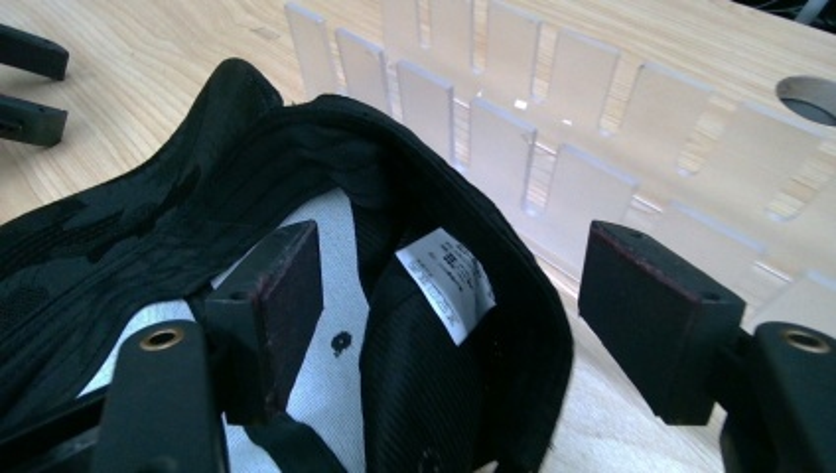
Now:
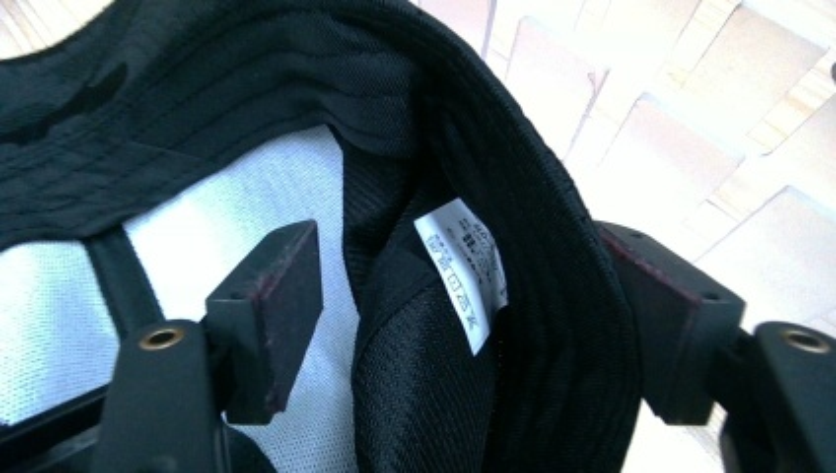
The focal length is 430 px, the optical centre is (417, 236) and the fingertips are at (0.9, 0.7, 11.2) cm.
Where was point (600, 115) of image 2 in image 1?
[538, 162]
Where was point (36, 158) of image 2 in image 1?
[150, 244]
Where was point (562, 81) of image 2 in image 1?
[507, 141]
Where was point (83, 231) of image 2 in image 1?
[185, 291]
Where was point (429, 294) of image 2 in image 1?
[412, 300]
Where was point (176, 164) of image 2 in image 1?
[241, 233]
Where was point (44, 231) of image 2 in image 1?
[160, 295]
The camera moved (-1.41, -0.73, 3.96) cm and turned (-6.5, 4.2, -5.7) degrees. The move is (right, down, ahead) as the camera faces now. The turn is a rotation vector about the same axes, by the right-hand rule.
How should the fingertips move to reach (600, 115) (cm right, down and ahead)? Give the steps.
Match in image 1: (538, 162)
Lens distortion: small
With the camera's turn undone = (538, 162) rotated by (6.5, -4.2, 5.7) degrees = (516, 124)
Parallax in x = 516 - 600 = -84 px
Pixels from centre = 516 - 417 = 99 px
Depth = (focal length * move right - pixels from centre * move ahead) / parallax = (430 * (-1.41) - 99 * 3.96) / (-84) = (-606.3 - 392.04) / (-84) = -998.34 / (-84) = 11.9 cm
Right of the camera = (x - centre x) * depth / focal length = (600 - 417) * 11.9 / 430 = 5.1 cm
Down from the camera = (y - centre y) * depth / focal length = (115 - 236) * 11.9 / 430 = -3.3 cm
Offset = (right, down, depth) - fingertips = (5.1, -3.3, 11.9) - (0.9, 0.7, 11.2) = (4.2, -4.0, 0.7) cm
Between the fingers? no
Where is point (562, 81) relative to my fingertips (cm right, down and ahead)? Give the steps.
Match in image 1: (507, 141)
Lens distortion: small
With the camera's turn undone = (507, 141) rotated by (6.5, -4.2, 5.7) degrees = (488, 98)
Parallax in x = 488 - 562 = -74 px
Pixels from centre = 488 - 417 = 71 px
Depth = (focal length * move right - pixels from centre * move ahead) / parallax = (430 * (-1.41) - 71 * 3.96) / (-74) = (-606.3 - 281.16) / (-74) = -887.46 / (-74) = 12.0 cm
Right of the camera = (x - centre x) * depth / focal length = (562 - 417) * 12.0 / 430 = 4.0 cm
Down from the camera = (y - centre y) * depth / focal length = (81 - 236) * 12.0 / 430 = -4.3 cm
Offset = (right, down, depth) - fingertips = (4.0, -4.3, 12.0) - (0.9, 0.7, 11.2) = (3.1, -5.0, 0.8) cm
Between the fingers? no
